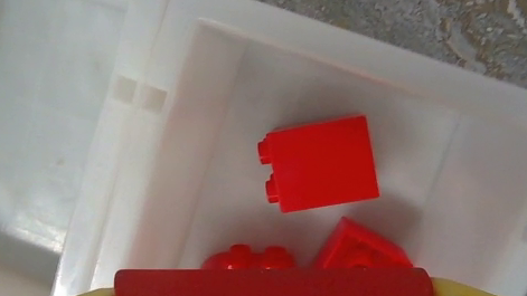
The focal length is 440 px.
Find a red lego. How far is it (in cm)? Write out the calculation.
Pixel: (321, 160)
Edges: (272, 173), (372, 155)
Size in the image = √((372 − 272)² + (173 − 155)²) = 102 px
Real size ≈ 3.8 cm
Distance = focal length × real size / size in the image = 440 × 3.8 / 102 = 16.4 cm
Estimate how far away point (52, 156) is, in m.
0.214
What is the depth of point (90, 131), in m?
0.210
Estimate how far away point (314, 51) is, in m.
0.120
